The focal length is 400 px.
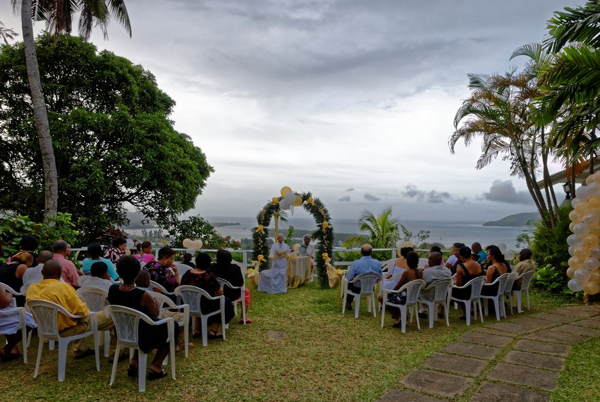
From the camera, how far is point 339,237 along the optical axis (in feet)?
41.1

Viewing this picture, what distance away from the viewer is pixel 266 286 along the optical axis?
9711 millimetres

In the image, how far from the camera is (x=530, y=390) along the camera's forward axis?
12.8 feet

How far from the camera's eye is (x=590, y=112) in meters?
6.84

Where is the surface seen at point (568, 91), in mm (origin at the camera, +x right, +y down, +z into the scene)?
(4579, -1875, 6867)

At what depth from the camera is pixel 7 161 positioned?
13.5 m

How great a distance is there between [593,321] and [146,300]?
699 centimetres

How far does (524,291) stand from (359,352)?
4509 millimetres

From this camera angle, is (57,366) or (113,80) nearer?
(57,366)

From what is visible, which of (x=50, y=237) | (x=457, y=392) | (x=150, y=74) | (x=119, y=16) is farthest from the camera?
(x=150, y=74)

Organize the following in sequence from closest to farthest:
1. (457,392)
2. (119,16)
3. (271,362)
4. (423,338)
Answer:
(457,392) → (271,362) → (423,338) → (119,16)

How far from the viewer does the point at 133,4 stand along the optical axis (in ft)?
42.4

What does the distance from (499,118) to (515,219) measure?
6889 centimetres

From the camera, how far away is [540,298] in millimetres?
8672

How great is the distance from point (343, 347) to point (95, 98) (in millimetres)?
13035

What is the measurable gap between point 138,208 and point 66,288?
37.7 ft

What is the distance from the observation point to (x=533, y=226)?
10.6m

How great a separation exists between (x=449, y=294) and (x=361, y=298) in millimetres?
2433

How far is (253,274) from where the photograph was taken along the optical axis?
9695 mm

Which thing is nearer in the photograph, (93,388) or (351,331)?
(93,388)

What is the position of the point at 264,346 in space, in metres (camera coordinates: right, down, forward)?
(-0.47, 1.94, 5.36)

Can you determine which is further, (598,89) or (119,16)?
(119,16)

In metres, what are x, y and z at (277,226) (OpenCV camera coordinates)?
(-0.62, 0.70, 10.97)
